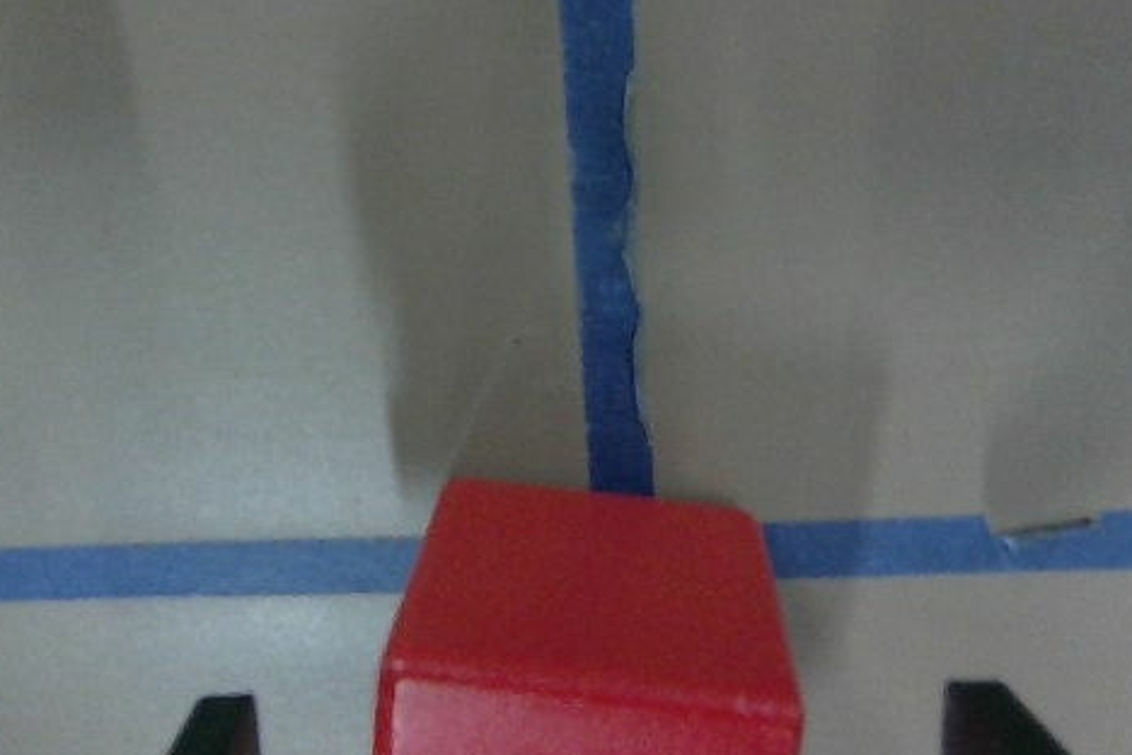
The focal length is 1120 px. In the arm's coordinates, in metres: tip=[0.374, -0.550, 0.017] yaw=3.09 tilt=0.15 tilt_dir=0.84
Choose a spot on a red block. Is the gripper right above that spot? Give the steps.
Red block: at (593, 695)
Where the gripper would land: (594, 715)
Offset right in the picture ~ 0.001 m
Offset up in the picture ~ 0.020 m
Picture right, in the arm's axes = (cos(yaw), sin(yaw)) = (cos(3.09), sin(3.09)) = (-0.999, 0.052)
Picture up, in the arm's axes = (-sin(yaw), cos(yaw)) = (-0.052, -0.999)
Move = offset right * picture right + offset up * picture up = 0.001 * (-0.999, 0.052) + 0.020 * (-0.052, -0.999) = (-0.002, -0.020) m
Goal = tip + move = (0.374, -0.550) + (-0.002, -0.020) = (0.372, -0.570) m
Length of the move = sqrt((-0.002)**2 + (-0.020)**2) = 0.02010 m
Lined up (within 0.02 m)? 0.02010 >= 0.02, so no
